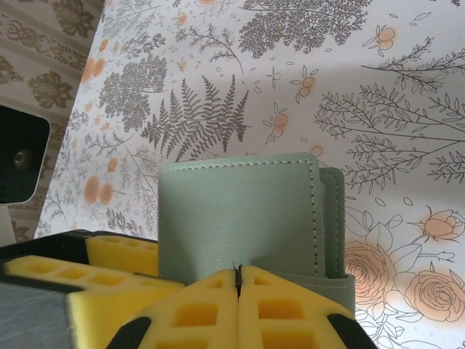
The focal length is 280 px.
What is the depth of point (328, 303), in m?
0.07
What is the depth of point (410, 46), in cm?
18.9
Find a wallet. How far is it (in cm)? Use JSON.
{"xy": [267, 212], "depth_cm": 10.1}
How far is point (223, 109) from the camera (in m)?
0.28
